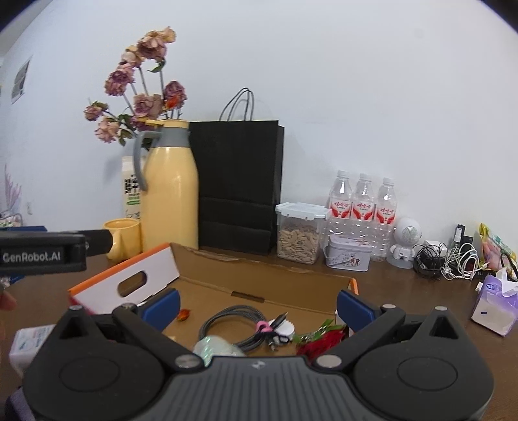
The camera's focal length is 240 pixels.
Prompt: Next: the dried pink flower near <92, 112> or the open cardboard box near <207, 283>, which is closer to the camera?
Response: the open cardboard box

